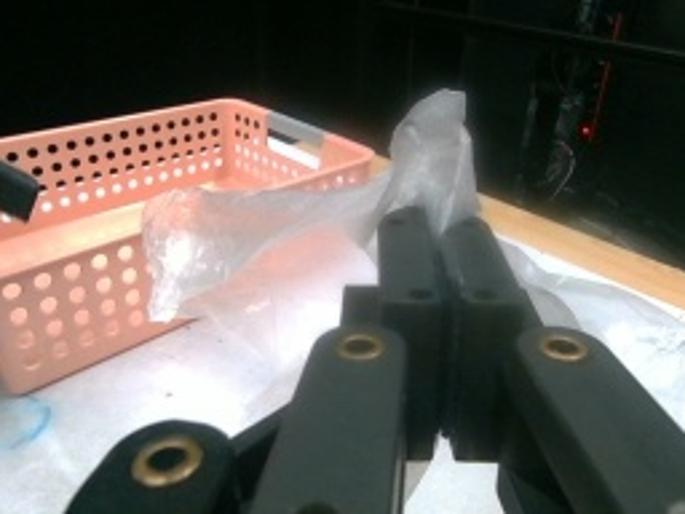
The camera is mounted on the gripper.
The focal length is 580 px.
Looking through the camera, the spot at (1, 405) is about 0.332 meters away.
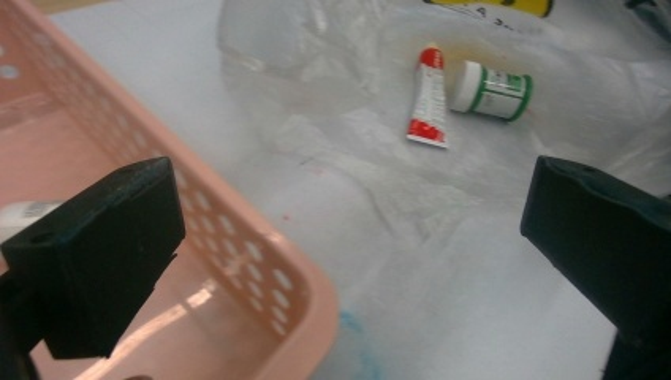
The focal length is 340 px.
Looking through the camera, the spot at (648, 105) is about 0.309 meters away.
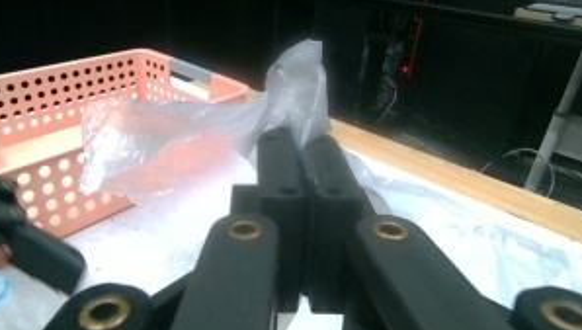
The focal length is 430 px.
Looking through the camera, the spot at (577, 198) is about 1.553 meters away.
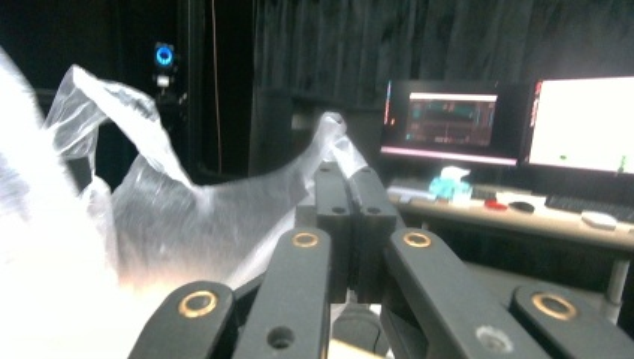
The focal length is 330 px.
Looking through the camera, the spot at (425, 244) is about 0.071 meters away.
